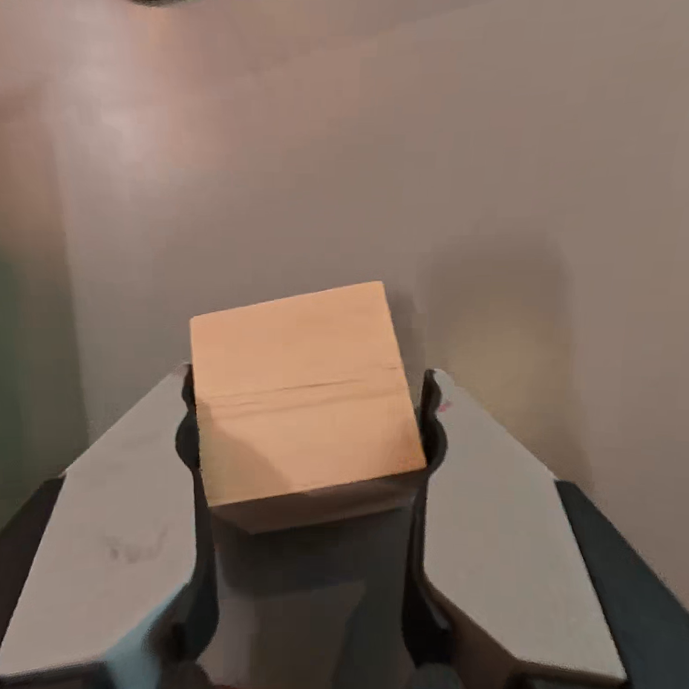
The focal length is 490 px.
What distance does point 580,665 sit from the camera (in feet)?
0.190

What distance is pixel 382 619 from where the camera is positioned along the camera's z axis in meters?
0.133

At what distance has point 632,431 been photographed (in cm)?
15.7

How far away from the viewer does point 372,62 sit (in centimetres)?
24.8

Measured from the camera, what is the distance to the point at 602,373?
0.550 feet

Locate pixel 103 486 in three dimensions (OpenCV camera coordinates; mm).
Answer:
(-44, 27, 83)

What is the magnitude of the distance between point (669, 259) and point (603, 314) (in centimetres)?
3.3

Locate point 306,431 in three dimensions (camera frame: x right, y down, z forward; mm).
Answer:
(-9, 21, 109)

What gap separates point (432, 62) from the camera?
0.245 m

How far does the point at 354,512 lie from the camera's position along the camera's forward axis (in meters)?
0.137

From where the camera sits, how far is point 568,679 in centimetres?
5.7

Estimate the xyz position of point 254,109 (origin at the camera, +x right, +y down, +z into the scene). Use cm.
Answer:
(-4.3, -10.3, 24.0)

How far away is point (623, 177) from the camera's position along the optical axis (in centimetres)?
20.6
